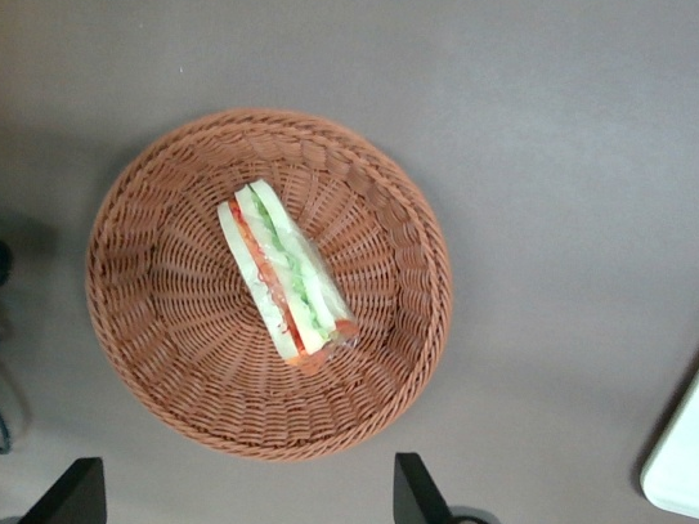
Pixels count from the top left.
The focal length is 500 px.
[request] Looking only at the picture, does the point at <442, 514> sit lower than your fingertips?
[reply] yes
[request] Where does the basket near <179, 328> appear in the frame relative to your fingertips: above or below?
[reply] above
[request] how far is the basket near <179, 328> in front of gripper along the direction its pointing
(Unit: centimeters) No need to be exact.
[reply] 29
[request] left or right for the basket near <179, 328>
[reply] left
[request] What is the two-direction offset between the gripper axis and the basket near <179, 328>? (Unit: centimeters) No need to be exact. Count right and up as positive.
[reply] [-11, -3]
